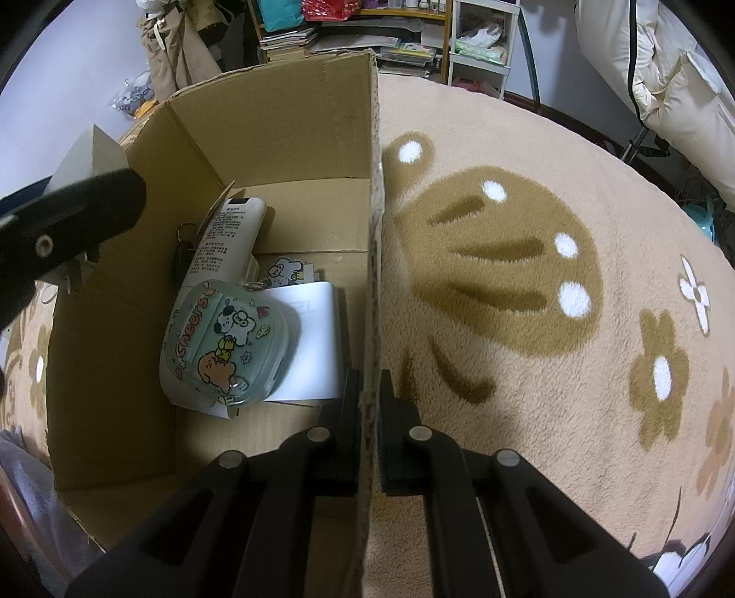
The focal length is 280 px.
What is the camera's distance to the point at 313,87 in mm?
129

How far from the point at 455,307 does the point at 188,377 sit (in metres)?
0.153

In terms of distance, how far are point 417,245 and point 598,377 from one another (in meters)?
0.161

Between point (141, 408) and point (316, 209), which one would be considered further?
point (316, 209)

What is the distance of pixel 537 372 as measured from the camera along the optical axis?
15.1cm

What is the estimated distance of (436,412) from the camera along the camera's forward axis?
14.9cm

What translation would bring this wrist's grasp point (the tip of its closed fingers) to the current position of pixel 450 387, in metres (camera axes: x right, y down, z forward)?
(0.048, 0.010, 0.024)

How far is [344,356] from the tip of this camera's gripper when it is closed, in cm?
3.7

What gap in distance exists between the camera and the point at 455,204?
198 millimetres

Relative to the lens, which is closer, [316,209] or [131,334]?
[131,334]

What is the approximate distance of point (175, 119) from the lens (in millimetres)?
132

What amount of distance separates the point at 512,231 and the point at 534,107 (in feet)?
3.927

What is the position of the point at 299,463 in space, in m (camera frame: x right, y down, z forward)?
(-0.017, 0.041, 0.064)

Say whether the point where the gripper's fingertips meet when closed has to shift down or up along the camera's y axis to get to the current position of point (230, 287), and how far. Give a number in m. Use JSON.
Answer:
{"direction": "up", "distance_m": 0.045}

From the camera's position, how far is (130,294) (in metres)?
0.125

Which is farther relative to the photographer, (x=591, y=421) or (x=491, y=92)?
(x=491, y=92)

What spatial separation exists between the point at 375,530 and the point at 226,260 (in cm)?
18.5

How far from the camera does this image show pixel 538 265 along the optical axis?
6.90 inches

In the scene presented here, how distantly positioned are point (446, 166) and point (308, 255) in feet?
0.456

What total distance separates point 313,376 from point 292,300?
1.69 inches

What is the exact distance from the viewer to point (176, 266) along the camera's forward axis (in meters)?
0.162

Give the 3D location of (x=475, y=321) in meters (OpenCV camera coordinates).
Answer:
(0.067, 0.009, 0.166)

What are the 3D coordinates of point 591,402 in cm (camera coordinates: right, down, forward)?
(15.2, 6.5, 13.8)

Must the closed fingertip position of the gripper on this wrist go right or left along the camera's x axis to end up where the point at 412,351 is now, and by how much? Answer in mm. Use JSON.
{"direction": "right", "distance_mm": 26}

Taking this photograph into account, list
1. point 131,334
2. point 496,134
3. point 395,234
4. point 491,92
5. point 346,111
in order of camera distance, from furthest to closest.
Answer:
point 491,92 > point 496,134 > point 395,234 > point 346,111 > point 131,334

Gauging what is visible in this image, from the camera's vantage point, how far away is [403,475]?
6.4cm

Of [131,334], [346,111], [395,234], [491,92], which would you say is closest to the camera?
[131,334]
